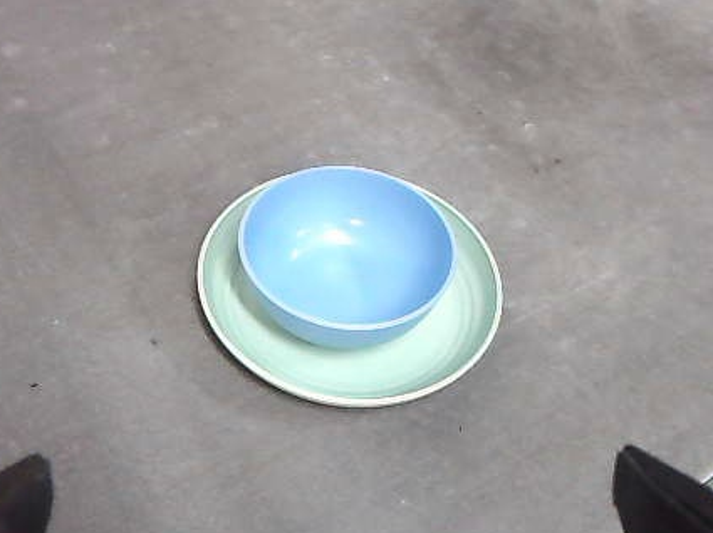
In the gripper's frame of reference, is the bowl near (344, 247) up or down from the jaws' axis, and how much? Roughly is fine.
9 centimeters down
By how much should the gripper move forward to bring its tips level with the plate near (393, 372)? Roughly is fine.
32 centimeters
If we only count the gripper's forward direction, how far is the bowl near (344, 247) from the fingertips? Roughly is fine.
40 centimeters
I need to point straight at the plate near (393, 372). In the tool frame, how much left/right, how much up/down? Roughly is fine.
3 centimeters right / 14 centimeters down
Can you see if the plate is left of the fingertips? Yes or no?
no
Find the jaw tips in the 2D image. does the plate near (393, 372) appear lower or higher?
higher
